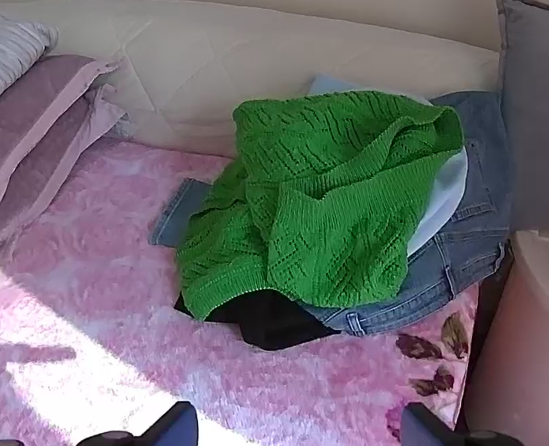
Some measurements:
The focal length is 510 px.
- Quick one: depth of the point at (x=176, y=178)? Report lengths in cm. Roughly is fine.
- Roughly 93 centimeters
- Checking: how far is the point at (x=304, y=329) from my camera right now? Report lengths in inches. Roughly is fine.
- Roughly 26 inches
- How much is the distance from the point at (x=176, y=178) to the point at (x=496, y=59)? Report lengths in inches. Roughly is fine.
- Roughly 24 inches
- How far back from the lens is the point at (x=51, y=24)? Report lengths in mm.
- Roughly 944 millimeters
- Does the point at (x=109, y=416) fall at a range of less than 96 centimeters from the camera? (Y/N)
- Y
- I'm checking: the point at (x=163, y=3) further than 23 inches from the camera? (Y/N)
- Y
